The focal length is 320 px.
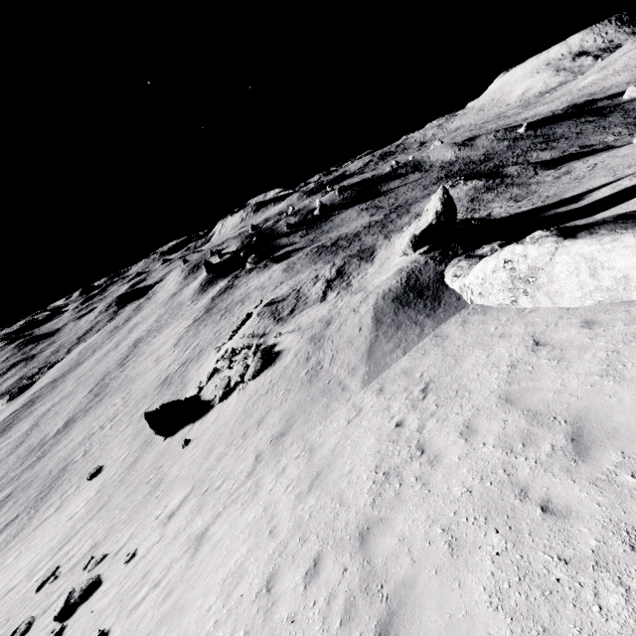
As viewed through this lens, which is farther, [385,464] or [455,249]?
[455,249]

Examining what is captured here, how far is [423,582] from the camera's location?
4.59m

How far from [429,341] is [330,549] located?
7990 mm

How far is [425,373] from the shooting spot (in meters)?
10.1

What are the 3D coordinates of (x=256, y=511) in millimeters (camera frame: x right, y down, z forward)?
(-1727, 5461, 8984)

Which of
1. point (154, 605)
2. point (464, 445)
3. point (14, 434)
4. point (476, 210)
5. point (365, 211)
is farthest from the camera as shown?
point (365, 211)

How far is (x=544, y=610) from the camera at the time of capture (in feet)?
11.6

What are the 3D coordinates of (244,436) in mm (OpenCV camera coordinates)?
(-3205, 5211, 13953)

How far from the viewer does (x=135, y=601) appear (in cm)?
880

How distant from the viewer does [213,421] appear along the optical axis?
18125mm

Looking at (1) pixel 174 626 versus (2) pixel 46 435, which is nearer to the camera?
(1) pixel 174 626

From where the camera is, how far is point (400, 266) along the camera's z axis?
1991 centimetres

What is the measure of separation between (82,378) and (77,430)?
32126 mm

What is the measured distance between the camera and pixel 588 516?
407 centimetres

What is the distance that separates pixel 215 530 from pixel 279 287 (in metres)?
35.9

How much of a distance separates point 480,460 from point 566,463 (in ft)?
4.50

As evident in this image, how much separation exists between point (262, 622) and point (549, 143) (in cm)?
9370

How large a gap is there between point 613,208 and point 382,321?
40.7ft

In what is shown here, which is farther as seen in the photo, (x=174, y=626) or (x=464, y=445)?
(x=174, y=626)

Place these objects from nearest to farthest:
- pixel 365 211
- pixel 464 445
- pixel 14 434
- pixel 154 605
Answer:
pixel 464 445 < pixel 154 605 < pixel 14 434 < pixel 365 211

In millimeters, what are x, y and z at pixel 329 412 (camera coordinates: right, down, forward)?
(427, 3544, 11875)

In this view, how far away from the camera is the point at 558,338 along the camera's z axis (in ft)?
25.7

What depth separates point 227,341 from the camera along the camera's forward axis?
1177 inches
